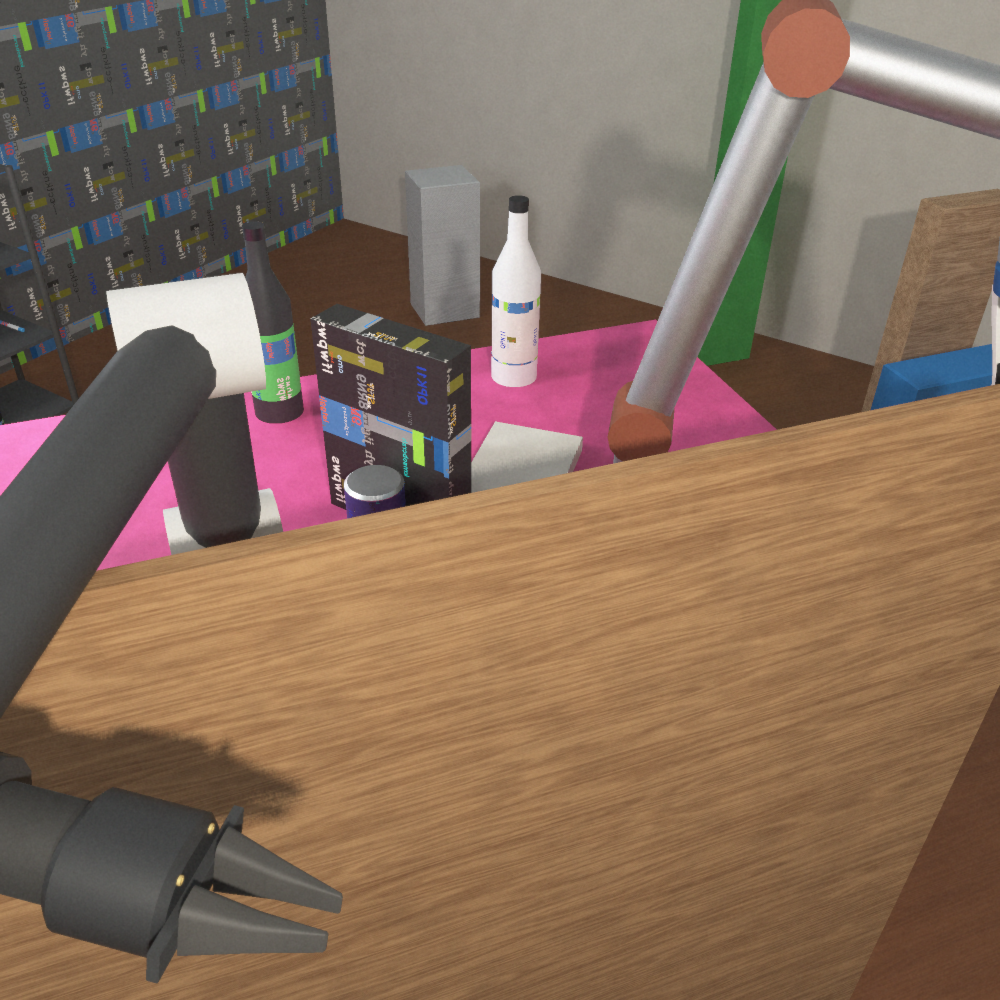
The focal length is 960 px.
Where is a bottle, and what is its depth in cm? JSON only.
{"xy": [516, 303], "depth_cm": 149.9}
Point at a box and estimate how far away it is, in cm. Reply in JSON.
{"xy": [393, 403], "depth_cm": 115.6}
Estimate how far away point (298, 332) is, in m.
3.60
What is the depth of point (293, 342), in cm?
143.8
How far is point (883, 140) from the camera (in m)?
3.07
